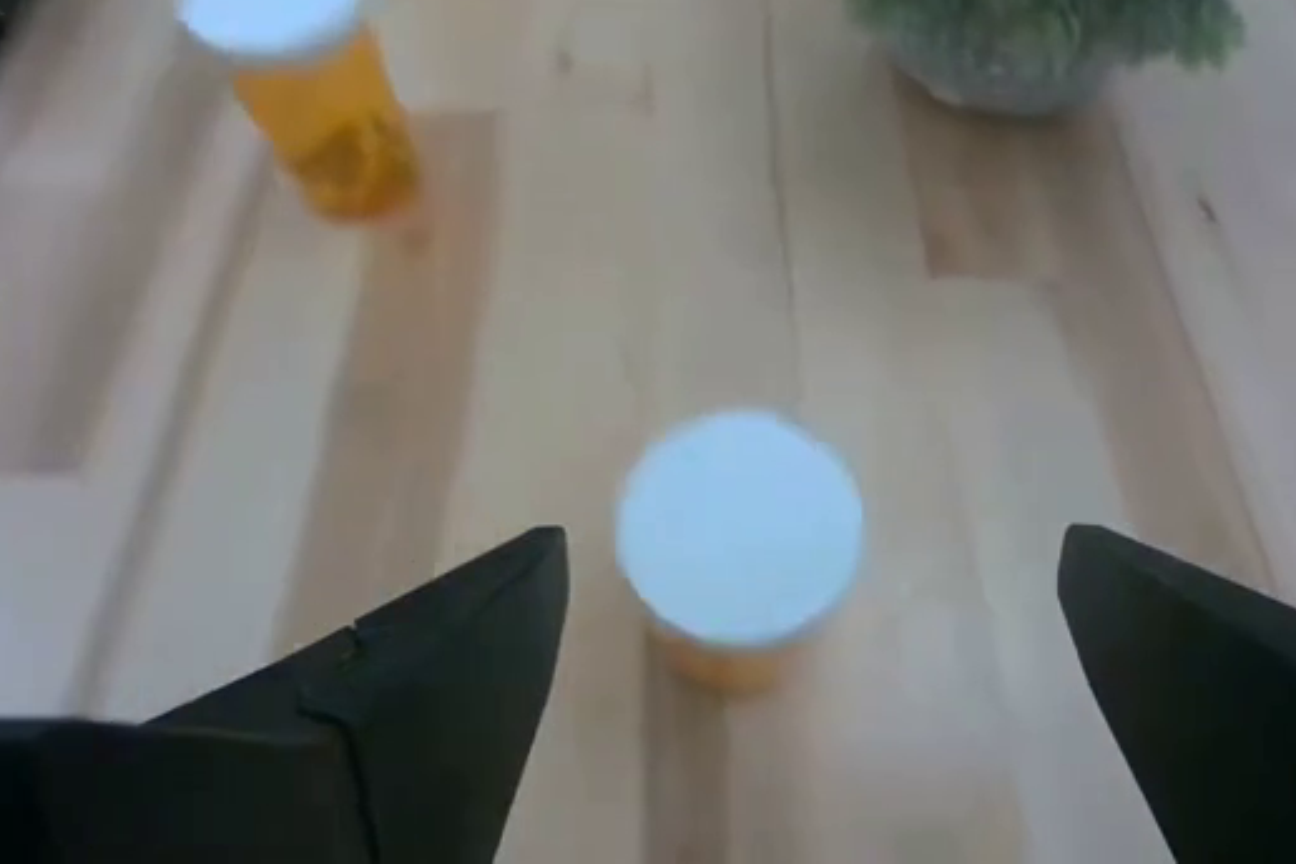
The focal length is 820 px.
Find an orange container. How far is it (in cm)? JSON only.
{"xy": [270, 11], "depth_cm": 21.3}
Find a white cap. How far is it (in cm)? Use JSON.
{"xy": [739, 538], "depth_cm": 15.7}
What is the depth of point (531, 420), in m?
0.240
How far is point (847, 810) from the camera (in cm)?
19.4
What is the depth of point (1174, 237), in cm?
27.8
